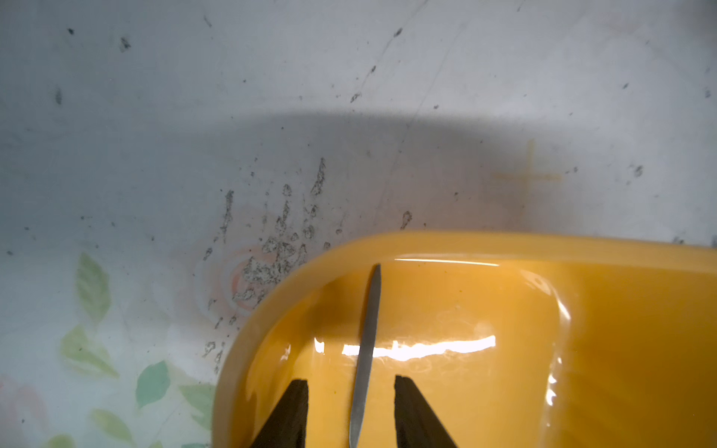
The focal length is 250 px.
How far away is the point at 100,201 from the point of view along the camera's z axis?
0.381 ft

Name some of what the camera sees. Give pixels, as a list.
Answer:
- storage box (505,245)

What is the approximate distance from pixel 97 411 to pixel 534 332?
0.765 ft

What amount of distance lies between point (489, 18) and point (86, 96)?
0.581ft

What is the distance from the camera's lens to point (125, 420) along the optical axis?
0.440 feet

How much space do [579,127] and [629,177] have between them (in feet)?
0.11

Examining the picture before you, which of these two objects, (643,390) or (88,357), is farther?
(88,357)

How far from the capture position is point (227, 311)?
12.6 centimetres

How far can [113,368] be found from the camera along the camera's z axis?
0.13 metres

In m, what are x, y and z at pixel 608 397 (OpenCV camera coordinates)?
(0.119, 0.067, 0.115)

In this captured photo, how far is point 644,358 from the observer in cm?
10.1

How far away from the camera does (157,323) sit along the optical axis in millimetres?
126

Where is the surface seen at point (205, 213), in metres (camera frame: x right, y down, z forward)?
(-0.068, -0.012, 0.118)

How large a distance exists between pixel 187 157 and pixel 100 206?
0.152ft

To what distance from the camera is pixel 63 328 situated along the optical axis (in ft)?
0.41

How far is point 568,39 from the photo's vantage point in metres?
0.11
